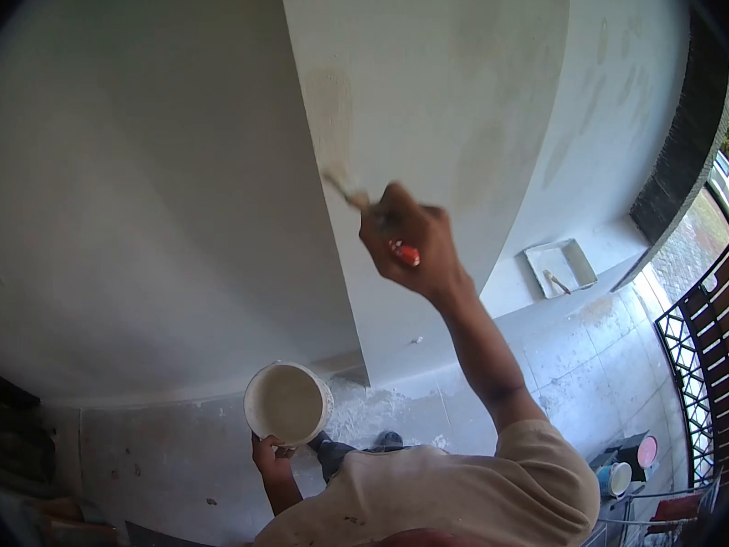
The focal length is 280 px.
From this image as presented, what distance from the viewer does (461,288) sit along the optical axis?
0.883 feet

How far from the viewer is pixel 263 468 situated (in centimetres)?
40.6

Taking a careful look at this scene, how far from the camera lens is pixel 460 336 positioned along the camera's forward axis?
0.990ft

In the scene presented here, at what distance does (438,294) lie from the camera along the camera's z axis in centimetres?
26.0

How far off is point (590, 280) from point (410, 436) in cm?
127.2

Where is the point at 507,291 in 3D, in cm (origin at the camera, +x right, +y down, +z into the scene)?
(65.6, 8.2, 117.0)

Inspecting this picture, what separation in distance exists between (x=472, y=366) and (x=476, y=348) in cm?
4.3

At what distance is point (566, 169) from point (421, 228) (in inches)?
40.46

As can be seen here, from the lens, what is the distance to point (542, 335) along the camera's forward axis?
1.592m

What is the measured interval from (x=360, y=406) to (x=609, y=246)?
1883 mm

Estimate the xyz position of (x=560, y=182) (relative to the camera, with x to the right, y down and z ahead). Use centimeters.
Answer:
(79.3, -36.5, 88.3)

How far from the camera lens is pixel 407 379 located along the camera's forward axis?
1.543 meters

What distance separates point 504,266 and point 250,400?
48.40 inches

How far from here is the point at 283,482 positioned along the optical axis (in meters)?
0.386

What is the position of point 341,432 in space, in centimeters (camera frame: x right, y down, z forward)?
(-12.6, 89.1, 138.8)

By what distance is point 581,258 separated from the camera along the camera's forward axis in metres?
1.137

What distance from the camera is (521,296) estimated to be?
3.731ft

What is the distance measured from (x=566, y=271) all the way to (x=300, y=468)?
173.8 cm
